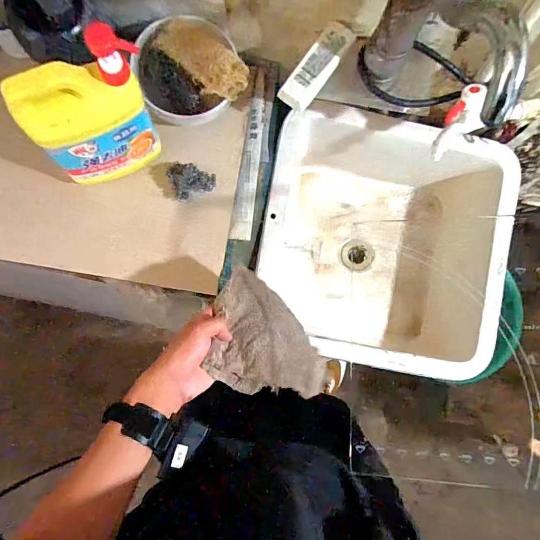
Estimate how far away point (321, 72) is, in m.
0.545
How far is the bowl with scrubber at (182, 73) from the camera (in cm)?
57.4
